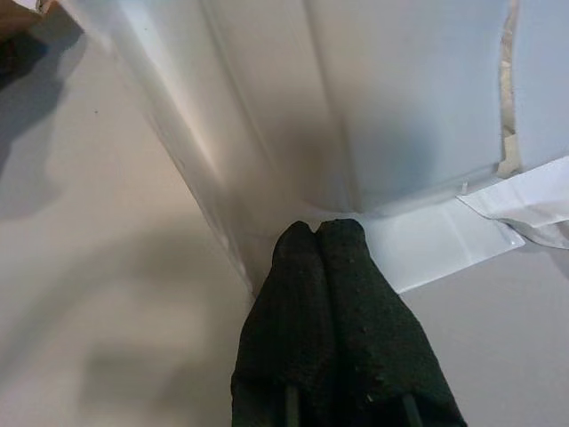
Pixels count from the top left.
Of point 490,398 and point 434,235, is the latter farther from the camera?
[a] No [b] Yes
[b]

Camera-to-point 39,325 range?
[a] 5.7 centimetres [b] 11.1 centimetres
[b]

Estimate depth: point 402,213.
[a] 5.8 centimetres [b] 10.9 centimetres [c] 20.4 centimetres
[b]

Quick one: depth of point 444,301?
[a] 3.8 centimetres [b] 9.4 centimetres [c] 14.7 centimetres [d] 6.0 centimetres
[b]

How far does point 402,213 sit from point 440,212 in centimeters?
1.2 centimetres

